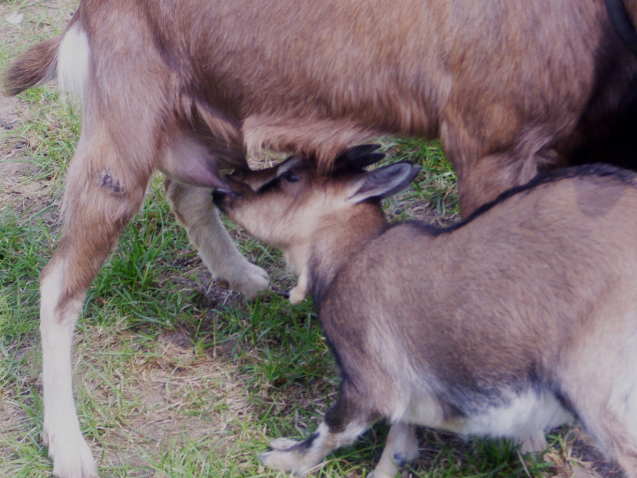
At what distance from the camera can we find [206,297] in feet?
11.6

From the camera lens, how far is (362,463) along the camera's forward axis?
276 centimetres

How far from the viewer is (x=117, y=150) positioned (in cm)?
279

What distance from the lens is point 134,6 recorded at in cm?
276

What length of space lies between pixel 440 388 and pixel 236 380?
1087mm

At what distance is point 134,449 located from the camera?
115 inches

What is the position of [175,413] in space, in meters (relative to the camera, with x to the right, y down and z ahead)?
(-0.55, 0.67, 3.04)

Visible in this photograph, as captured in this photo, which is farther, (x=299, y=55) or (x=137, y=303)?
(x=137, y=303)

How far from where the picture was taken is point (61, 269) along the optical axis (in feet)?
9.53

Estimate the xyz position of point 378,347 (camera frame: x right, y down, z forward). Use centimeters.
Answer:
(18, 33, 236)

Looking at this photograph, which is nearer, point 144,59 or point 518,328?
point 518,328

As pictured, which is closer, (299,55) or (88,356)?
(299,55)

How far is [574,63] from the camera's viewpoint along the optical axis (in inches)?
93.1

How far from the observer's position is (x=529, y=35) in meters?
2.38

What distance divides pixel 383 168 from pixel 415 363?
27.6 inches

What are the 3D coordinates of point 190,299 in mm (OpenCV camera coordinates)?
(-570, 270, 3509)

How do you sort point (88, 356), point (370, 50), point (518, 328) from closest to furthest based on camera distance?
point (518, 328) → point (370, 50) → point (88, 356)

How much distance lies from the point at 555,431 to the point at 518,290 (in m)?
0.93

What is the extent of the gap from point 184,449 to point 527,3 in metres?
1.93

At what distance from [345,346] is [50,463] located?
128 centimetres

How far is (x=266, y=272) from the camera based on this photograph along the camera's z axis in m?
3.61

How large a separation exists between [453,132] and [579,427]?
1157mm

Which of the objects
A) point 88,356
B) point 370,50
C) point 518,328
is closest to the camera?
point 518,328
